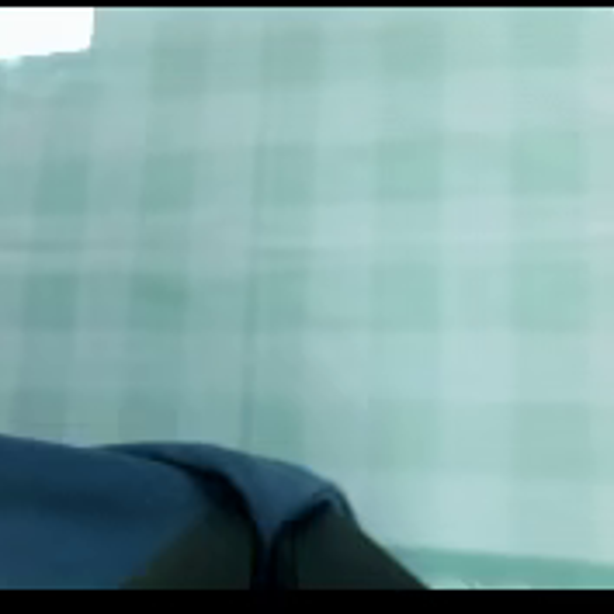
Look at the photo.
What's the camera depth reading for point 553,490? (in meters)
Depth: 0.442 meters.

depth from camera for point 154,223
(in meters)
0.533 meters.

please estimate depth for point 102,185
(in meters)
Maybe 0.548 meters.

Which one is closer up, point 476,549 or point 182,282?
Point 476,549.

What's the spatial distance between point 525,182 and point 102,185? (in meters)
They're about 0.279 meters apart.

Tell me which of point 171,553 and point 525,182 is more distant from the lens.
Point 525,182 is further away.

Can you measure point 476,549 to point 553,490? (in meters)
roughly 0.053 meters

